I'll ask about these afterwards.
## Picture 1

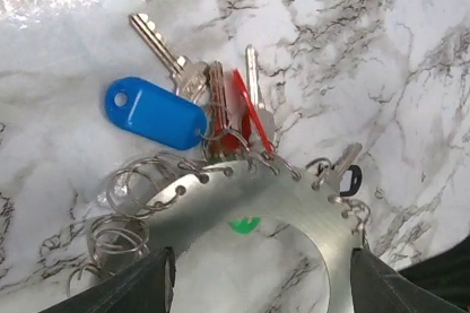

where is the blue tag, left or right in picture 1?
left
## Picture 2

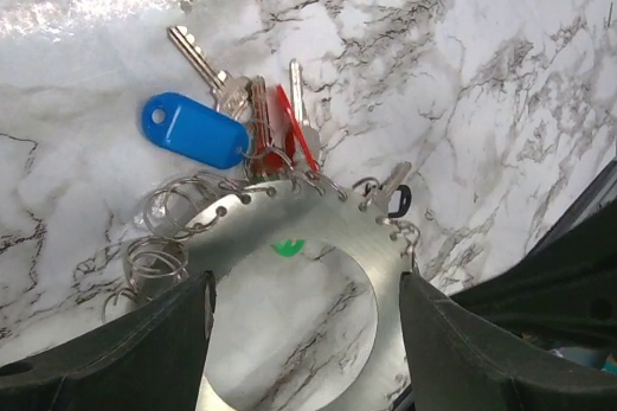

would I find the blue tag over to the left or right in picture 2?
left
